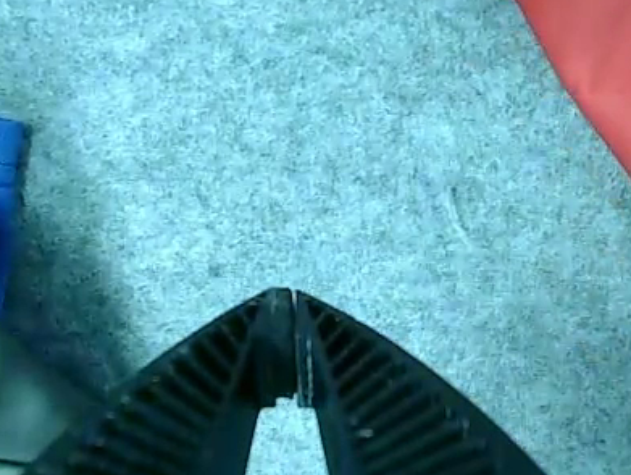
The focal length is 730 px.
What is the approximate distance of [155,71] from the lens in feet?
0.647

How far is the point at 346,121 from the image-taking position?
0.650 ft

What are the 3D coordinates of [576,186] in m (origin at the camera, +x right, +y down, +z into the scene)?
(0.071, -0.014, 0.200)

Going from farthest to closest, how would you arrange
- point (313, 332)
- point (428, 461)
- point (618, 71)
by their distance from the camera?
point (618, 71), point (313, 332), point (428, 461)

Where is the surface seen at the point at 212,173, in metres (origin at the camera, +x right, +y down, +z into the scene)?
(-0.029, -0.018, 0.205)

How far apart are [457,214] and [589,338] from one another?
0.175 ft

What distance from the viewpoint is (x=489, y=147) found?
0.650ft

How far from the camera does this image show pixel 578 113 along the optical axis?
0.194 m

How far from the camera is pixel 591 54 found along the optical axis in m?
0.178

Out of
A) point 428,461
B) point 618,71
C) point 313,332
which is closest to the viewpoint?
point 428,461

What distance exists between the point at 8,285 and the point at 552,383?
6.38 inches

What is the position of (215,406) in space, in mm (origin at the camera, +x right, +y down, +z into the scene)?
(-14, 23, 103)

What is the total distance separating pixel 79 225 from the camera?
212mm

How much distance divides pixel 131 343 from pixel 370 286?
74mm

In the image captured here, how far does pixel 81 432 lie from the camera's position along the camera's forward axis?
9.5cm

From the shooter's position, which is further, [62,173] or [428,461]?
[62,173]

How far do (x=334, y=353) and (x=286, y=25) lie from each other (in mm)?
106

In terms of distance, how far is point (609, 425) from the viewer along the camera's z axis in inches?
8.71

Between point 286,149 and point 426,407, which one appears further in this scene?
point 286,149

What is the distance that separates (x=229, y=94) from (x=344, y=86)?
31 mm

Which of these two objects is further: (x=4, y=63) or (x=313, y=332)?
(x=4, y=63)

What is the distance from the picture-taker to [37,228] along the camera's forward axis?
21.3 cm

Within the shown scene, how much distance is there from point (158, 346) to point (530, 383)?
11.0 cm
